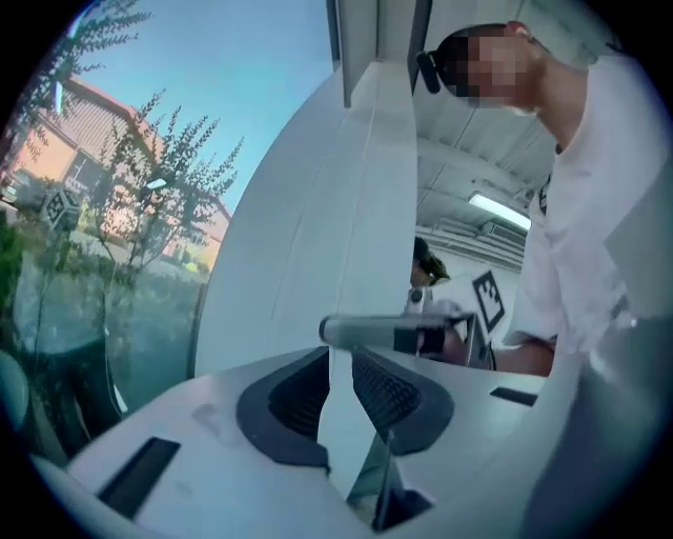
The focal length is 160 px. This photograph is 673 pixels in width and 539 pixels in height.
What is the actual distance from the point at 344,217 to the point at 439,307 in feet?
0.69

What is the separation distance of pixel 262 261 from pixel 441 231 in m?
2.70

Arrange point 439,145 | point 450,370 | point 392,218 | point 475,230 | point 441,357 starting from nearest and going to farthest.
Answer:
1. point 450,370
2. point 441,357
3. point 392,218
4. point 439,145
5. point 475,230

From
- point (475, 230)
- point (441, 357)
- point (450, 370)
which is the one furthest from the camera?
point (475, 230)

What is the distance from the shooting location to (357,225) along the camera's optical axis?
10.74 inches

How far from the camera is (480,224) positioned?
2075 mm

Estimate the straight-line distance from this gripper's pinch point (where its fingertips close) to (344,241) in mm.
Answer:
188

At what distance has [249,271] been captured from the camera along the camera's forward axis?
10.63 inches

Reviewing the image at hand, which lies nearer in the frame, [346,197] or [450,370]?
[450,370]

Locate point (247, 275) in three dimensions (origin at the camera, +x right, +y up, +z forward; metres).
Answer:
(-0.166, -0.011, 0.269)

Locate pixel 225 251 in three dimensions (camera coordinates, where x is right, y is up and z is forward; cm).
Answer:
(-22.5, 3.7, 27.9)

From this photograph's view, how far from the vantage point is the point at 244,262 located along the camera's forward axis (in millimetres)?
273

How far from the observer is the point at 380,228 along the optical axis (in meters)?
0.27

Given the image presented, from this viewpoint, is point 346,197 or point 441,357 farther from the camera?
point 346,197

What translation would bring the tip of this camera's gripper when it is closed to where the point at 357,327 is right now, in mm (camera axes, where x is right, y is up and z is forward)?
(7, 8, 9)

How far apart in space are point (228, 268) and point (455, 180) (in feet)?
7.70

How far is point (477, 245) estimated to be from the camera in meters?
2.11

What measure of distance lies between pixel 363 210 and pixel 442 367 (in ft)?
0.87

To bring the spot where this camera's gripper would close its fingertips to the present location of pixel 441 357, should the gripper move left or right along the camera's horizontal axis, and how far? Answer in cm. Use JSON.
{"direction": "right", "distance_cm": 8.5}

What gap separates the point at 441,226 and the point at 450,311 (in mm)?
2703

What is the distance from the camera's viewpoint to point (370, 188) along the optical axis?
286 mm

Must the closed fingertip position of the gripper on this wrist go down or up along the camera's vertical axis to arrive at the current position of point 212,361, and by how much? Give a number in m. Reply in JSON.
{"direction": "down", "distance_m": 0.127}

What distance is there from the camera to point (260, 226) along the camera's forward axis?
11.26 inches

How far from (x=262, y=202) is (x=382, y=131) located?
344mm

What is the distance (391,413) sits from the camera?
2.54 inches

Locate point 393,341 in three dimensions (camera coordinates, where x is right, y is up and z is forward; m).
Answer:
(0.043, -0.056, 0.113)
